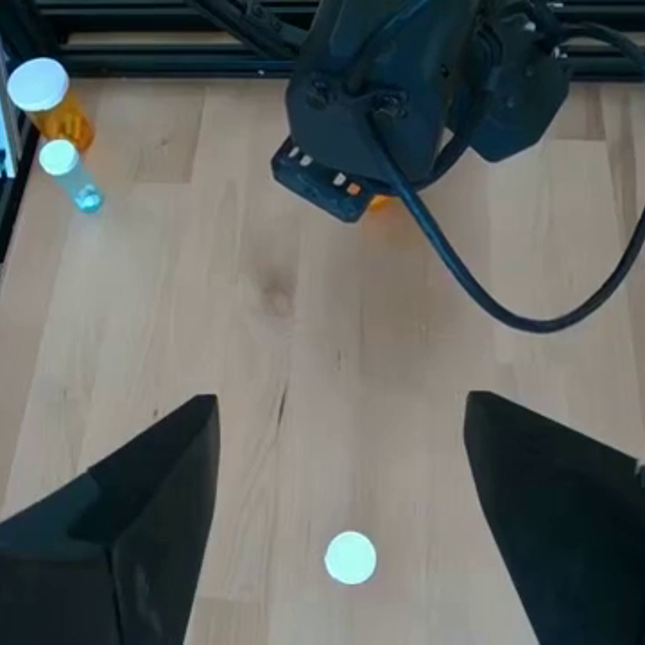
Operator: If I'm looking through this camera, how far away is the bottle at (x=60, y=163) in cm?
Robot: 41.6 cm.
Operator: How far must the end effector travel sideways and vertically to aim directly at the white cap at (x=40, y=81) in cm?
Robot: Left 20.6 cm; up 7.1 cm.
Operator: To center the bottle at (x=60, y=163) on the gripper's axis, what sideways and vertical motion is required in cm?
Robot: Left 18.3 cm; up 1.4 cm.
